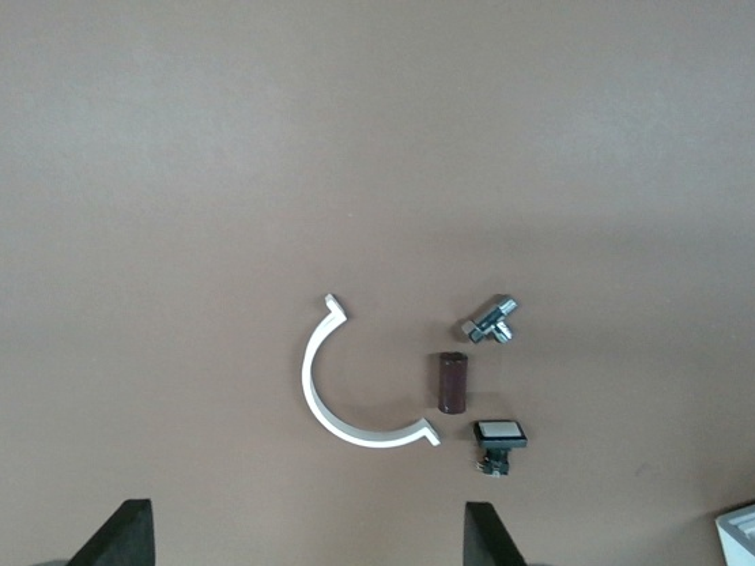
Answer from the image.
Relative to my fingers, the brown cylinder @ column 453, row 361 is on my right.
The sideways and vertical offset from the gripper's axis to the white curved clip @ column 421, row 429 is 96 millimeters right and 79 millimeters down.
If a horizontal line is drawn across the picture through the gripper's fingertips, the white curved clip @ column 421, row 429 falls above it.
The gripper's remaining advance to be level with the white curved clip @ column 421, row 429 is 404 millimeters.
